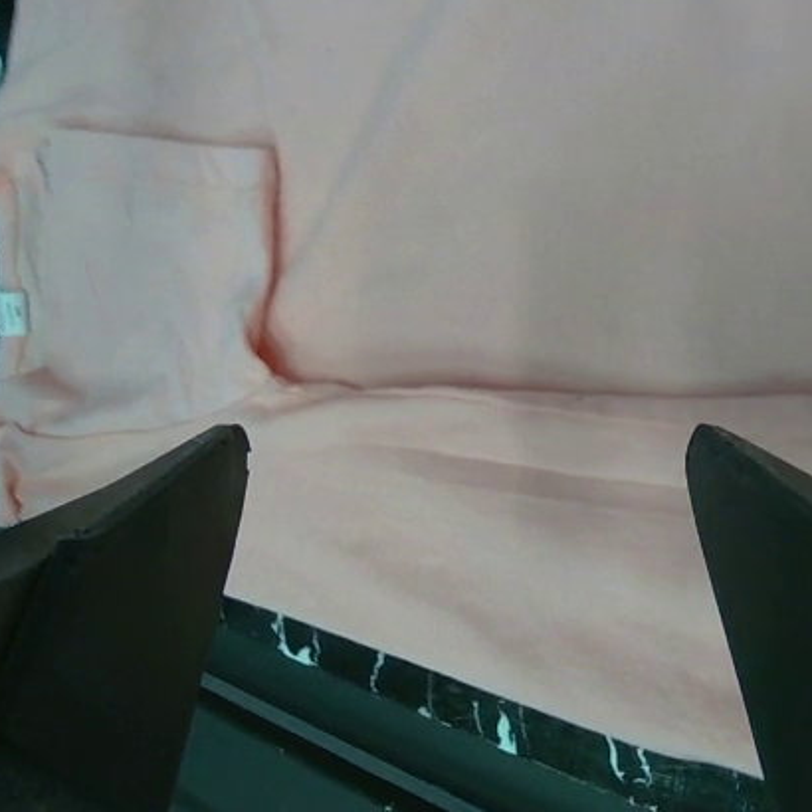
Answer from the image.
Prompt: Tell the distance of the fingers tips to the white label at column 10, row 302. Give it in inches. A rough figure will do. Answer in JSON.
Response: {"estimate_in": 16}

